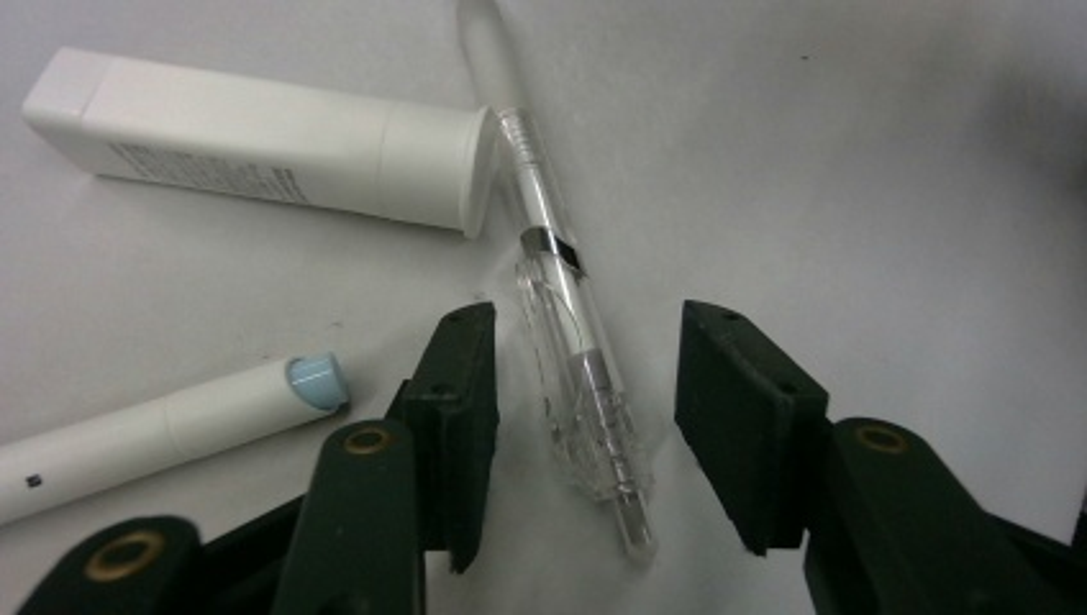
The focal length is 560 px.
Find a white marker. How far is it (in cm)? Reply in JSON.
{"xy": [165, 429], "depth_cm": 9.6}
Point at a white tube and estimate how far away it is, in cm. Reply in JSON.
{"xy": [257, 142], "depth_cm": 10.7}
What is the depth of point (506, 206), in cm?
13.1
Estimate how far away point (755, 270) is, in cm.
13.1
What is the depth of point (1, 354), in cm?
10.8
